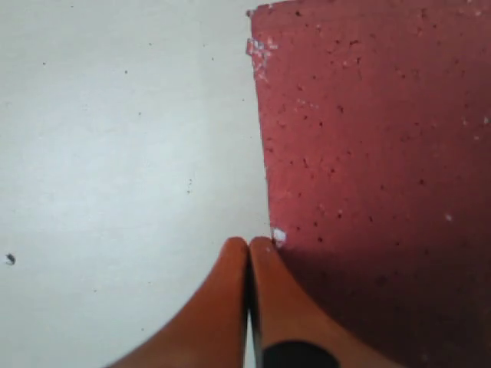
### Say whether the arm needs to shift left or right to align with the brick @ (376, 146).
Right.

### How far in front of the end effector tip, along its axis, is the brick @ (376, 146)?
0.6 cm.

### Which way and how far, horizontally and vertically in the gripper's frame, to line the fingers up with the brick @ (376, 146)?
Right by 3.7 cm, then up by 3.8 cm.

